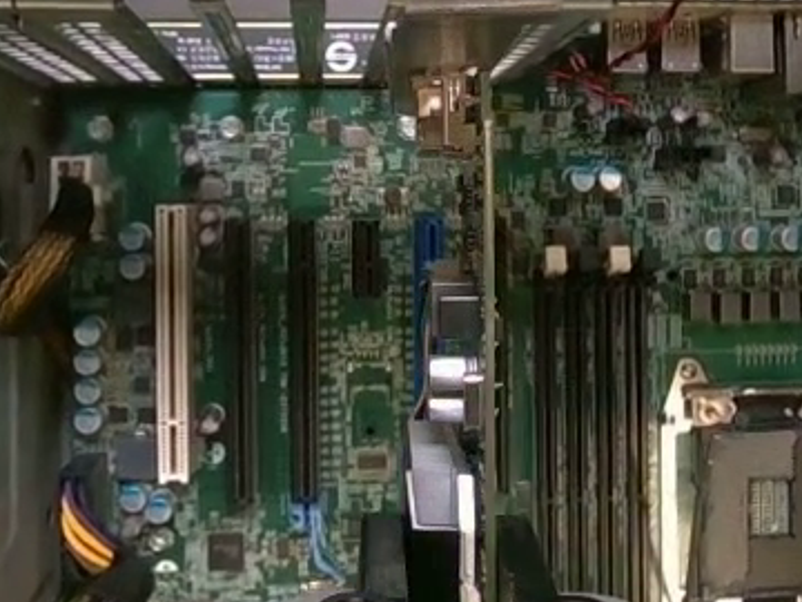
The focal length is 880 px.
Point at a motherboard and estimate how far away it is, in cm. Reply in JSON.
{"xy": [742, 266], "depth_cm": 29.7}
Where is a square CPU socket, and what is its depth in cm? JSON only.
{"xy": [767, 527], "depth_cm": 29.5}
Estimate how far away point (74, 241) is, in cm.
22.0
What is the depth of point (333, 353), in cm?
28.7
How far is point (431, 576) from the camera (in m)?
0.13
